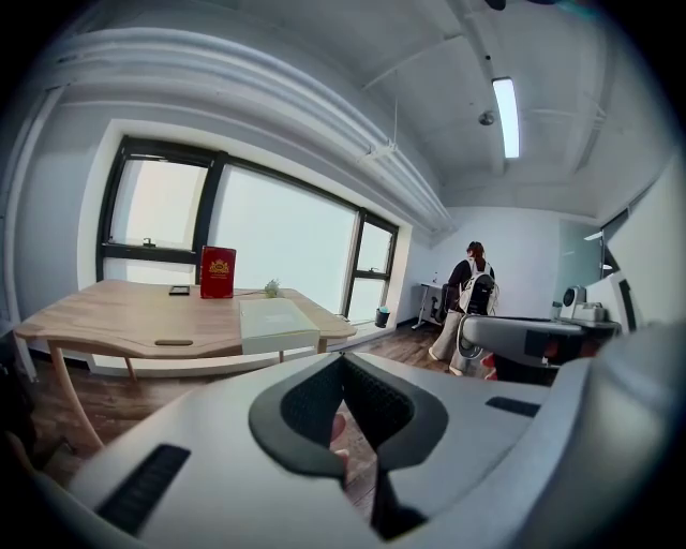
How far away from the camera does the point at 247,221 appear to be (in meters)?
1.30

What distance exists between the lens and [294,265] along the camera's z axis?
5.514 ft

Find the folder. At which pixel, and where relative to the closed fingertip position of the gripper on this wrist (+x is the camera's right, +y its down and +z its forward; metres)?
(278, 321), offset (-0.230, 0.107, 0.420)

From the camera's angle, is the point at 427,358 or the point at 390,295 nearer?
the point at 427,358

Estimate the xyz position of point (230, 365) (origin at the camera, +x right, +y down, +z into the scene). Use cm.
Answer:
(-93.8, 76.3, 110.9)

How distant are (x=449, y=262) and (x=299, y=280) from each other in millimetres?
2804

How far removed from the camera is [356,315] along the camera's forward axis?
2.42 m

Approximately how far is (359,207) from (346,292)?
3.756 ft

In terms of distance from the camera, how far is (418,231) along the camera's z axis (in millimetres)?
2661

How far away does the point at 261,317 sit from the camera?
1.729 ft

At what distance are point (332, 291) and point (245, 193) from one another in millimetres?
1465

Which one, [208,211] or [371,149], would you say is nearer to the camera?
[208,211]

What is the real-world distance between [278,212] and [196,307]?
1.17 m

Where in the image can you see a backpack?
(474, 288)

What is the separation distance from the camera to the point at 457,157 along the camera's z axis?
2.16 metres

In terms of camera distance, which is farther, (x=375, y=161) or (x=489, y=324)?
(x=375, y=161)

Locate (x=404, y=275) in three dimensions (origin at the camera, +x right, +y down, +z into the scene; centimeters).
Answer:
(101.2, 0.1, 252.4)

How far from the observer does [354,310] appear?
92.97 inches

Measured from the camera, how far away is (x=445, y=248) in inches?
114.28
